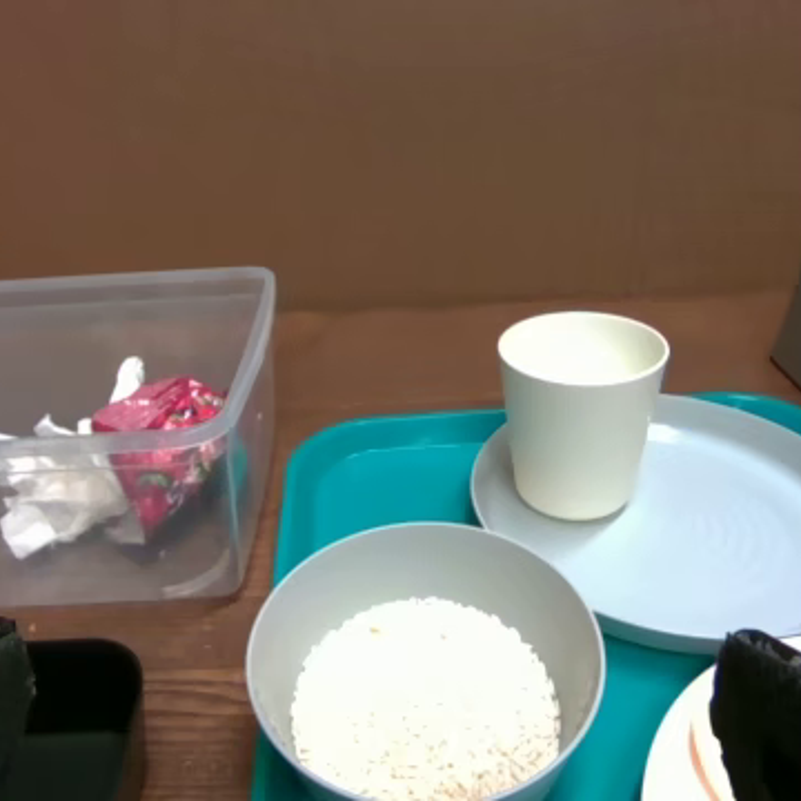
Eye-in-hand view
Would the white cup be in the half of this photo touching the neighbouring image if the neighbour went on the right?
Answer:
yes
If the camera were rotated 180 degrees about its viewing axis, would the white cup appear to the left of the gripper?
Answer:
yes
